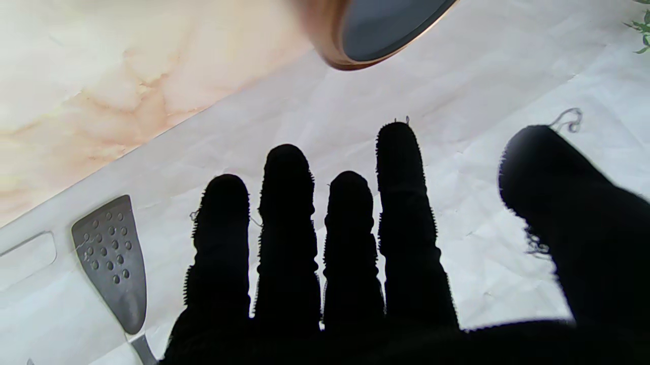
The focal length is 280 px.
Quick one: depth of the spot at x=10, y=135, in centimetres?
Approximately 25.2 cm
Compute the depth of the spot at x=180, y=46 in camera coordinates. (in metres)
Approximately 0.276 m
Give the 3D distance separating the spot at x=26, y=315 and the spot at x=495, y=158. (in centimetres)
Approximately 61.8 cm
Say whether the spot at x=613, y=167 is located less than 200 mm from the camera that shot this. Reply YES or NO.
NO
